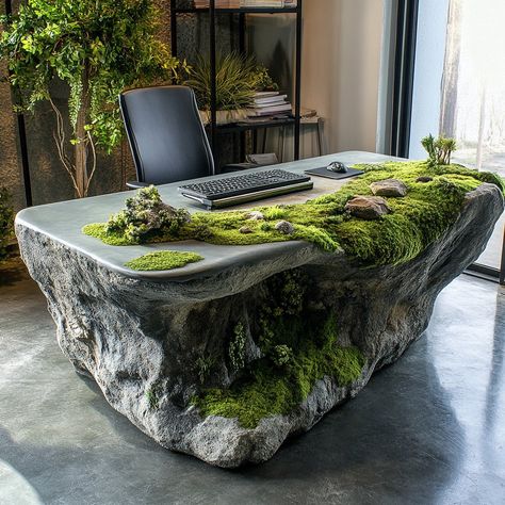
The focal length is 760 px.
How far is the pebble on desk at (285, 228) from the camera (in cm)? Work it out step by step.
Edges: (274, 227), (293, 227)
Real span ≈ 6.2 cm
Span in the image = 293 − 274 = 19 px
Depth = focal length × real span ÷ span in the image = 760 × 6.2 ÷ 19 = 248.0 cm
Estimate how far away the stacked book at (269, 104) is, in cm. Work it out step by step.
Edges: (246, 108), (291, 104)
Real span ≈ 29.7 cm
Span in the image = √((291 − 246)² + (108 − 104)²) = 45 px
Depth = focal length × real span ÷ span in the image = 760 × 29.7 ÷ 45 = 501.6 cm
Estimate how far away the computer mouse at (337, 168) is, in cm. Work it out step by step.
Edges: (326, 166), (347, 170)
Real span ≈ 9.4 cm
Span in the image = √((347 − 326)² + (170 − 166)²) = 21 px
Depth = focal length × real span ÷ span in the image = 760 × 9.4 ÷ 21 = 340.2 cm
